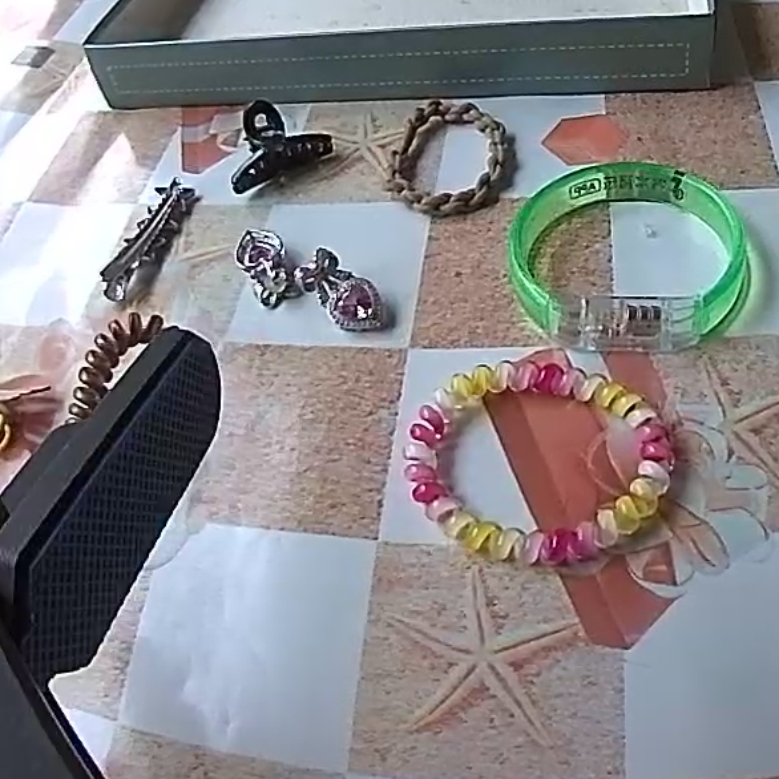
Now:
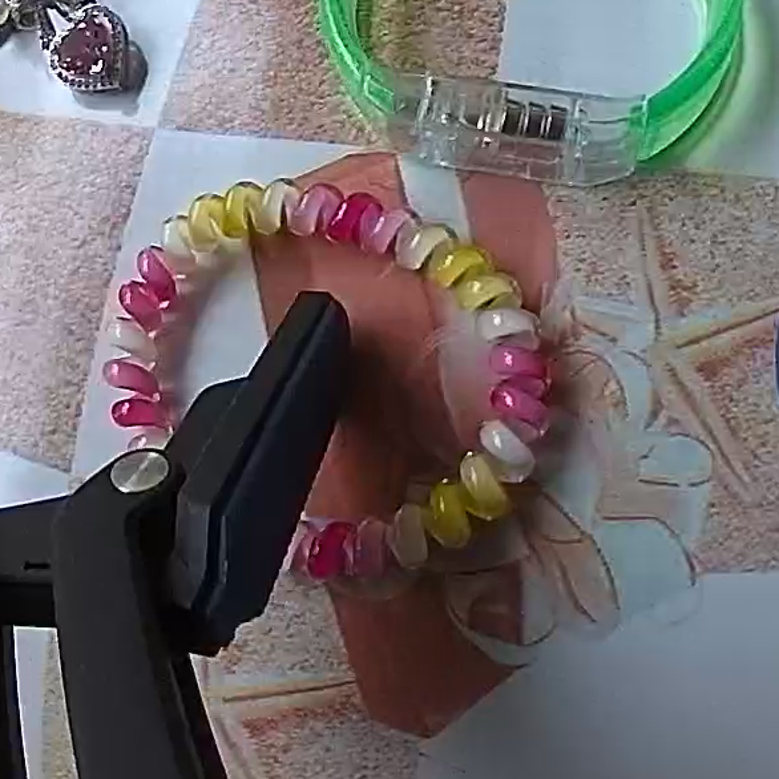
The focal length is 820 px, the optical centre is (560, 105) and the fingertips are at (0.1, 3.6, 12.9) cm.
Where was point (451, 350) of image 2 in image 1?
[611, 439]
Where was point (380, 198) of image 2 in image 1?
[561, 366]
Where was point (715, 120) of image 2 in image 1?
[740, 309]
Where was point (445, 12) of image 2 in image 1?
[577, 273]
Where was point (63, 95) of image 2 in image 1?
[335, 333]
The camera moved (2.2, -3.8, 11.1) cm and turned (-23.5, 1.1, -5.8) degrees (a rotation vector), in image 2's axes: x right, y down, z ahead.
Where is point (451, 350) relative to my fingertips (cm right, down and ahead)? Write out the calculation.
Same point in image 1: (611, 439)
Lens distortion: too large to triangulate
Depth by eye ≈ 12.4 cm
Right of the camera = (x − centre x) × depth ÷ focal length = (451 − 560) × 12.4 ÷ 820 = -1.6 cm
Down from the camera = (y − centre y) × depth ÷ focal length = (350 − 105) × 12.4 ÷ 820 = 3.7 cm
From the fingertips = (right, down, depth) − fingertips = (-1.6, 3.7, 12.4) − (0.1, 3.6, 12.9) = (-1.7, 0.1, -0.5) cm
Would the fingertips close on that exact spot? yes
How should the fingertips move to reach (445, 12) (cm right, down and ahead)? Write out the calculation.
Same point in image 1: (577, 273)
Lens distortion: small
Corrected for the turn = (577, 273) rotated by (23.5, -1.1, 5.8) degrees = (561, -67)
Shift in x = 561 − 445 = 116 px
Pixels from centre = 561 − 560 = 1 px
Depth = (focal length × move right − pixels from centre × move ahead) ÷ shift = (820 × 2.2 − 1 × 11.1) ÷ 116 = (1804 − 11.1) ÷ 116 = 1792.9 ÷ 116 = 15.5 cm
Right of the camera = (x − centre x) × depth ÷ focal length = (445 − 560) × 15.5 ÷ 820 = -2.2 cm
Down from the camera = (y − centre y) × depth ÷ focal length = (12 − 105) × 15.5 ÷ 820 = -1.8 cm
From the fingertips = (right, down, depth) − fingertips = (-2.2, -1.8, 15.5) − (0.1, 3.6, 12.9) = (-2.3, -5.4, 2.6) cm
Would the fingertips close on that exact spot? no
